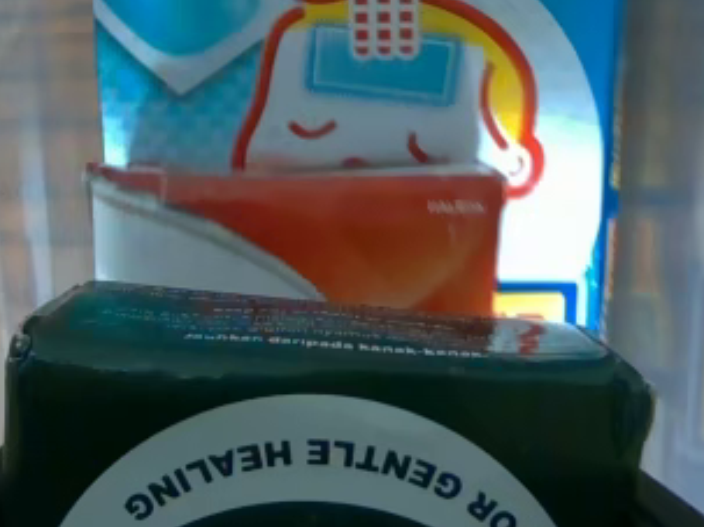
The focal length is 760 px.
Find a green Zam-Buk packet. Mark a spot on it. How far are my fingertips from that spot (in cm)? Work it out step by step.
Where the fingertips would meet: at (307, 501), depth ≈ 9.5 cm
Green Zam-Buk packet: at (307, 472), depth ≈ 6.8 cm
Ahead = object depth − fingertip depth = 6.8 − 9.5 = -2.7 cm
Right of the fingertips ≈ 0.0 cm
Down from the fingertips ≈ -1.2 cm
Distance = √(ahead² + right² + down²) = √((-2.7)² + 0.0² + (-1.2)²) = 3.0 cm
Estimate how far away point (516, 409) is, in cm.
6.9
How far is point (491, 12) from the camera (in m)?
0.144
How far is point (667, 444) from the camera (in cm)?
19.8
